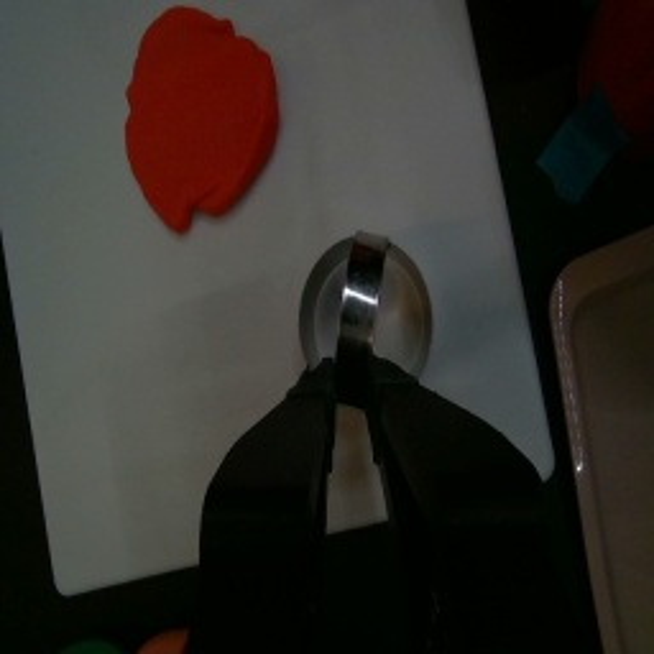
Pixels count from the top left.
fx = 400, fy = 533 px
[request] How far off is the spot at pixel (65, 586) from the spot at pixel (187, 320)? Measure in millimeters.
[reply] Around 132 mm.
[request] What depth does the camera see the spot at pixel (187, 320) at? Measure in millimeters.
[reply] I'd estimate 212 mm.
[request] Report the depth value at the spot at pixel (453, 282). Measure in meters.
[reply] Its depth is about 0.191 m.
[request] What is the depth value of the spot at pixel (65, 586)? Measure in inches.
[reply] I'd say 8.7 in.
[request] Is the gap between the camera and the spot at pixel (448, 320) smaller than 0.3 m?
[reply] yes
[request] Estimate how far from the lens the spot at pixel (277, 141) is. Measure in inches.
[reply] 8.1 in from the camera.
